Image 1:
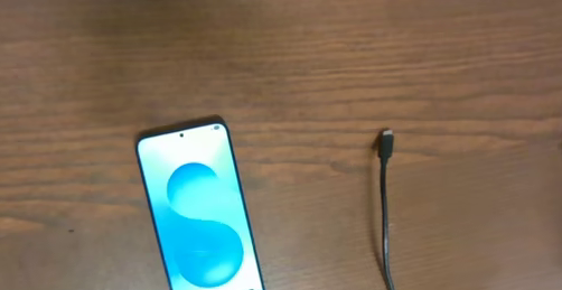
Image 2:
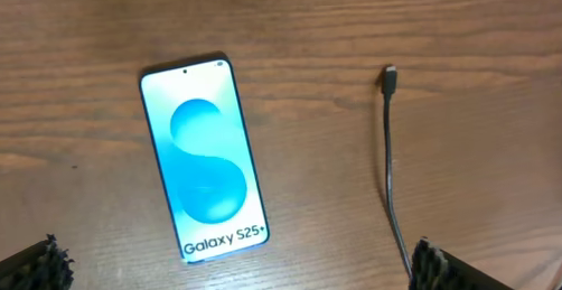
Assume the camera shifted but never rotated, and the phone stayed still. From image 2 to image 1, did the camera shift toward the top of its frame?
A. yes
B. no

A

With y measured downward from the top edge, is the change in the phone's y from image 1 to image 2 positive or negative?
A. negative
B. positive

A

